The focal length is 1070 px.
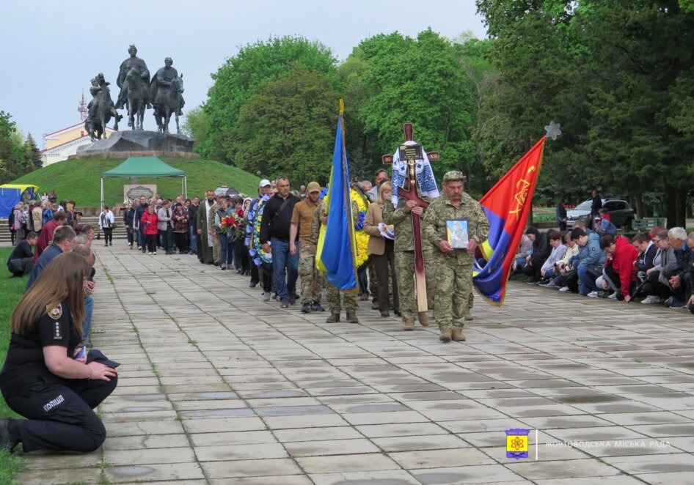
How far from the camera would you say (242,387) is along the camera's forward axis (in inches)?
360

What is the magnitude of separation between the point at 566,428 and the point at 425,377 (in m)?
2.39

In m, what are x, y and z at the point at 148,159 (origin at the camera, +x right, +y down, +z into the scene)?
(-9.21, -3.86, 49.59)

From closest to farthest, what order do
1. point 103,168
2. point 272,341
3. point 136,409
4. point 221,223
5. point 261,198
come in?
point 136,409 → point 272,341 → point 261,198 → point 221,223 → point 103,168

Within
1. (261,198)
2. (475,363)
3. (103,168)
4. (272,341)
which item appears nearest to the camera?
(475,363)

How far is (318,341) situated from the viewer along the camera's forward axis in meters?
12.2

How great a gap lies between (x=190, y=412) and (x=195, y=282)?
1395 cm

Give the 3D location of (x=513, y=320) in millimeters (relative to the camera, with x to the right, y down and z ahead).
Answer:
(2202, 1035, 14156)

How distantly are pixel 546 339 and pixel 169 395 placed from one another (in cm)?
500

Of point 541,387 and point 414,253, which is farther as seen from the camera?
point 414,253

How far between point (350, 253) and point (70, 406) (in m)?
7.65

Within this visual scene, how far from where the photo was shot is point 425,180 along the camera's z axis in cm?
1337

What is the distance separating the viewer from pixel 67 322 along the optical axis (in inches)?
257

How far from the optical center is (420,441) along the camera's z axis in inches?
274

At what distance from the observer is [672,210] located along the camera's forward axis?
3578 cm

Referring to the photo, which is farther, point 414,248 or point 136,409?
point 414,248

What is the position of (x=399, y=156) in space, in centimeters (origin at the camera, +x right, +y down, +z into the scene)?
(65, -108, 1334)

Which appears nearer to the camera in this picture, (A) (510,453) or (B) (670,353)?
(A) (510,453)

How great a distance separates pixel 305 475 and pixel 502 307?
10.2m

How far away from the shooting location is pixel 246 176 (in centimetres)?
6831

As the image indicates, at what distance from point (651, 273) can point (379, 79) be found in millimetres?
61303

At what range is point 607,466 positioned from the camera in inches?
244

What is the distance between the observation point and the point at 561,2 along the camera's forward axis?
41.7 metres
